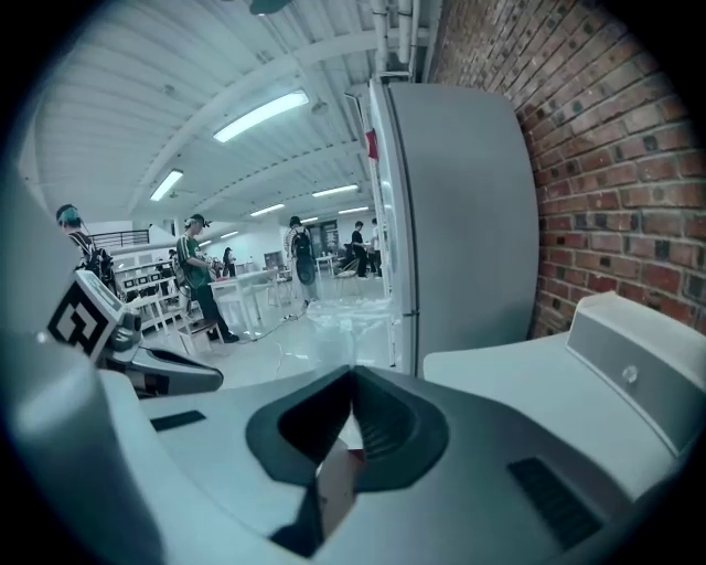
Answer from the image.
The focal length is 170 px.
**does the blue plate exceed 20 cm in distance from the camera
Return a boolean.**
Not found.

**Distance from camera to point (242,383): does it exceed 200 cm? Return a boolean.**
False

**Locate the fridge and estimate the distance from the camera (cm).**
(463,221), 43.2 cm

